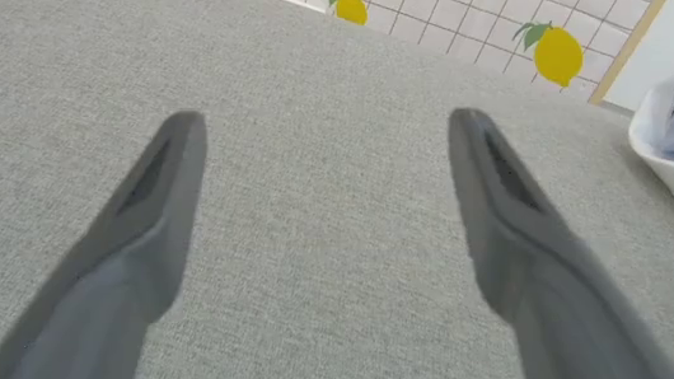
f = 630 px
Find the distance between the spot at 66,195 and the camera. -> 0.258 metres
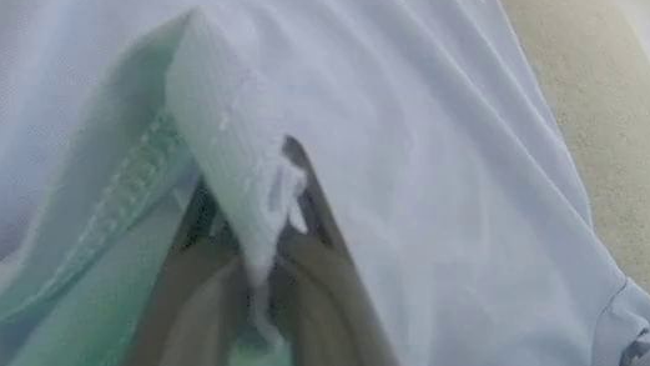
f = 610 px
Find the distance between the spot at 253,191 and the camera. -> 0.075 metres
